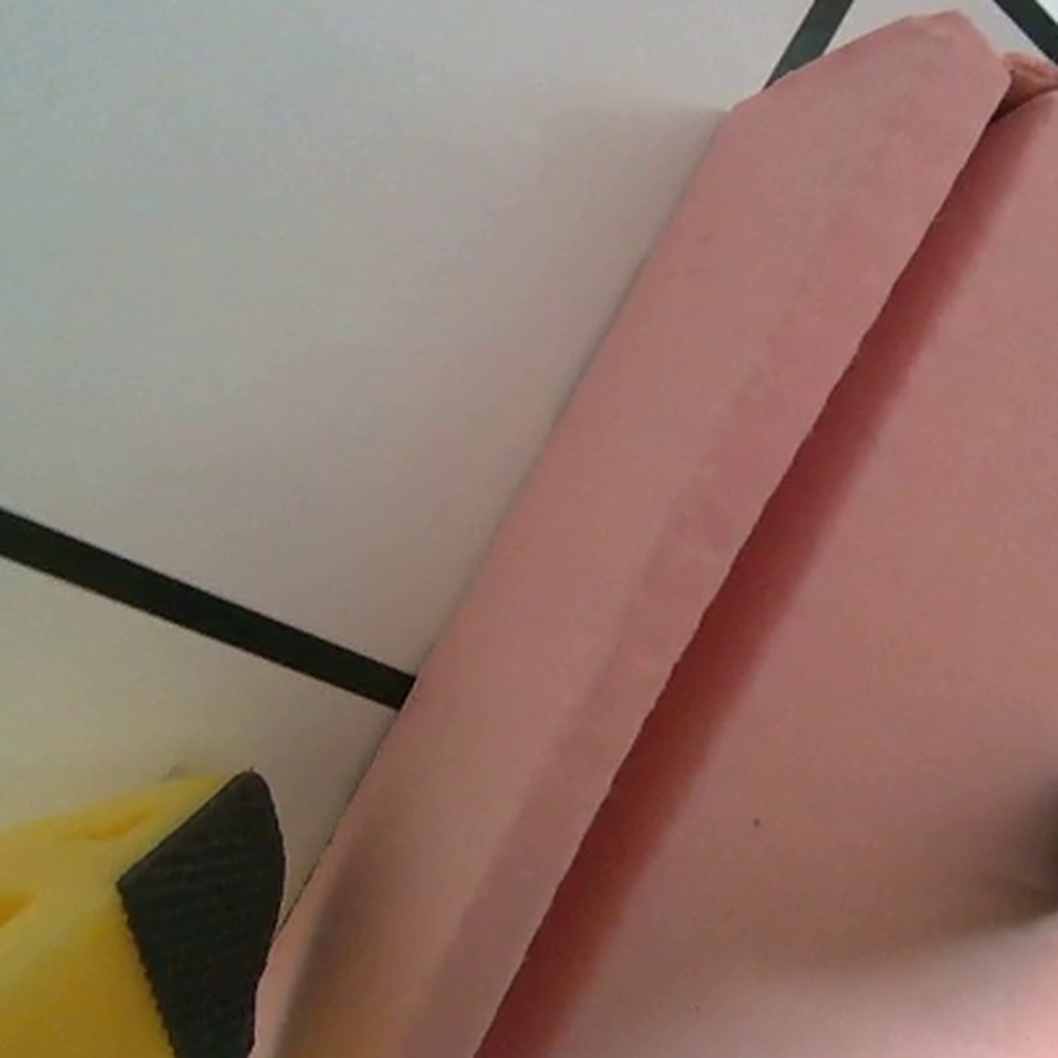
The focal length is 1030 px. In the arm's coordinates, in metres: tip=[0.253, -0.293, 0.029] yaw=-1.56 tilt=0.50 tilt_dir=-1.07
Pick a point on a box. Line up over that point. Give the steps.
Box: at (1007, 549)
Spot straight below the gripper: (678, 824)
Error right in the picture ≈ 0.021 m
Error up in the picture ≈ 0.028 m
Picture right, in the arm's axes = (cos(yaw), sin(yaw)) = (cos(-1.56), sin(-1.56)) = (0.011, -1.000)
Picture up, in the arm's axes = (-sin(yaw), cos(yaw)) = (1.000, 0.011)
Move = error right · picture right + error up · picture up = 0.021 · (0.011, -1.000) + 0.028 · (1.000, 0.011) = (0.028, -0.021) m
New position = tip + move = (0.253, -0.293) + (0.028, -0.021) = (0.281, -0.314) m
Distance to move = √(0.028² + (-0.021)²) = 0.035 m
Lined up to begin with (within 0.02 m)? 0.035 ≥ 0.02, so no
